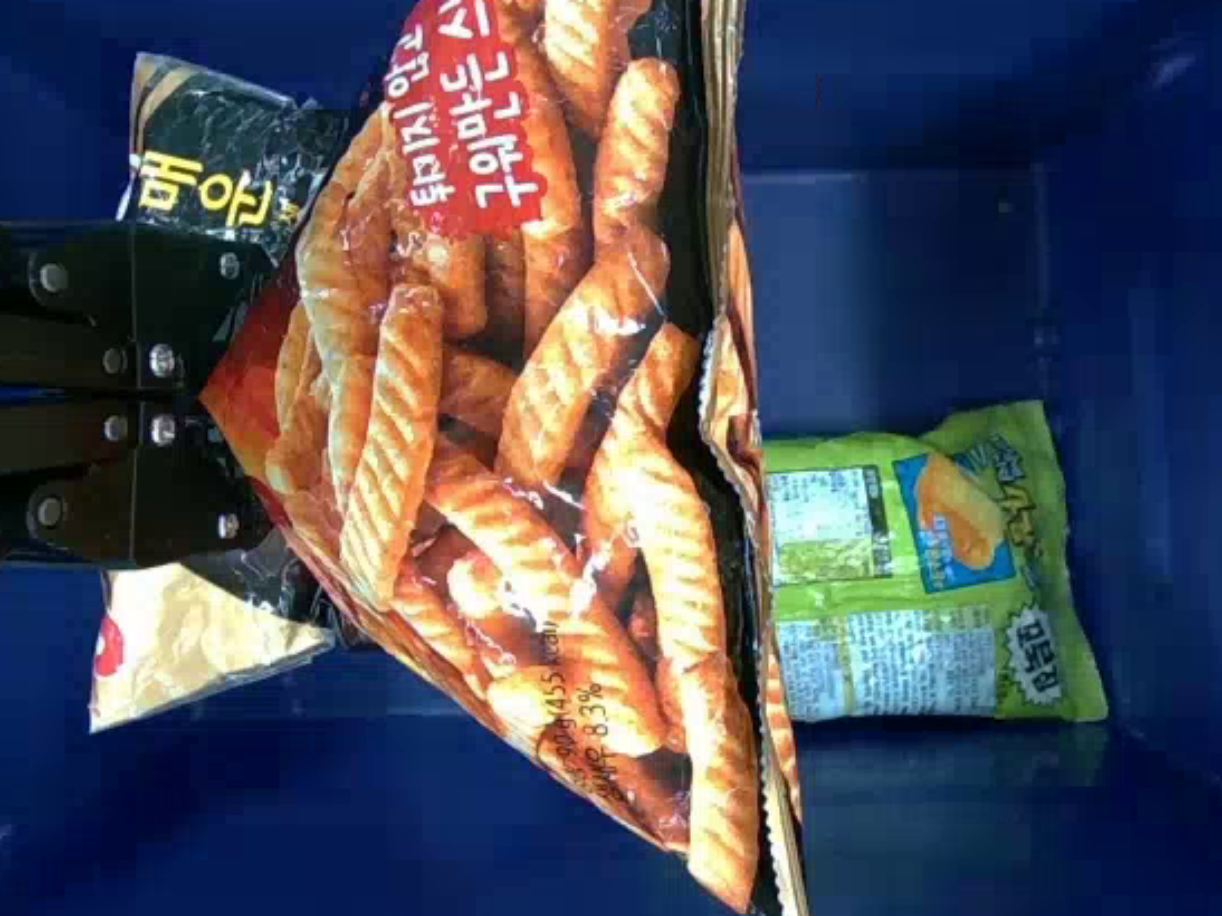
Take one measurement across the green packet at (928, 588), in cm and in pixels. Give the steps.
True span ≈ 7.3 cm
Endpoints: (906, 438), (948, 714)
Span in the image = √((948 - 906)² + (714 - 438)²) = 279 px
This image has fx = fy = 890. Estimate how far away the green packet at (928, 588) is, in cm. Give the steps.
Distance = focal length · true span / span in the image = 890 · 7.3 / 279 = 23.3 cm
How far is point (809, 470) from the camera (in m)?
0.24
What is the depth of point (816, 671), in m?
0.23
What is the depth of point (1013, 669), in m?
0.23
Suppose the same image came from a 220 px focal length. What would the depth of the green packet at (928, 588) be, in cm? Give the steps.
Distance = focal length · true span / span in the image = 220 · 7.3 / 279 = 5.8 cm
